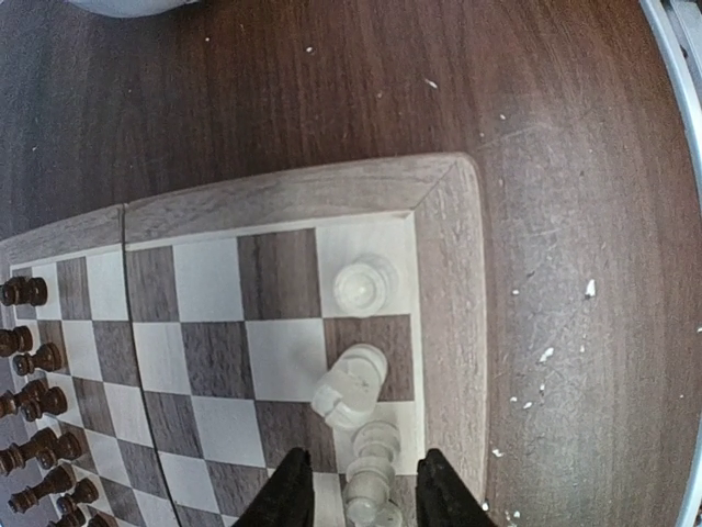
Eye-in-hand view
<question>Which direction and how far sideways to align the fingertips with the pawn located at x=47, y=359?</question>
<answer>17 cm to the left.</answer>
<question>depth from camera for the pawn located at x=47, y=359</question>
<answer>Around 14 cm.</answer>
